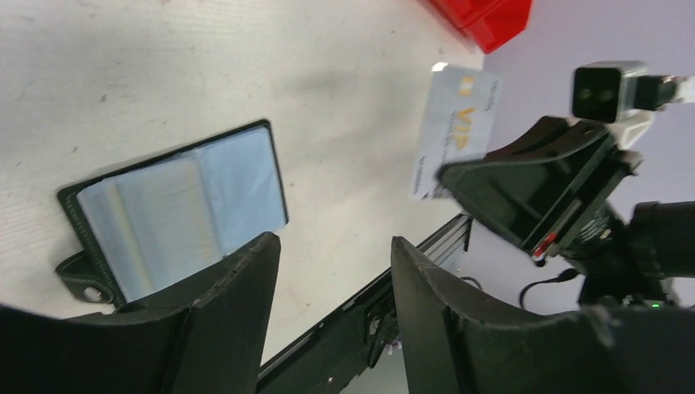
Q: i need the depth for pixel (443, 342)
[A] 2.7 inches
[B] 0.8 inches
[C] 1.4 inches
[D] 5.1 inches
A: A
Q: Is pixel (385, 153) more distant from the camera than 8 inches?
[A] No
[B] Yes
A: B
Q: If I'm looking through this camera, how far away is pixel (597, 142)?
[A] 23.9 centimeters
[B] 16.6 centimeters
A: A
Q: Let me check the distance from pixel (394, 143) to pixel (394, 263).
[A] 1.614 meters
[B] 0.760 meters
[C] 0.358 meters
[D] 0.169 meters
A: C
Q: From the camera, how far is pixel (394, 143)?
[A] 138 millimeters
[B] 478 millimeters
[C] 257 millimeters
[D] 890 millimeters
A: B
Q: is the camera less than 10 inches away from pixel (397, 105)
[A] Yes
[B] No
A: B
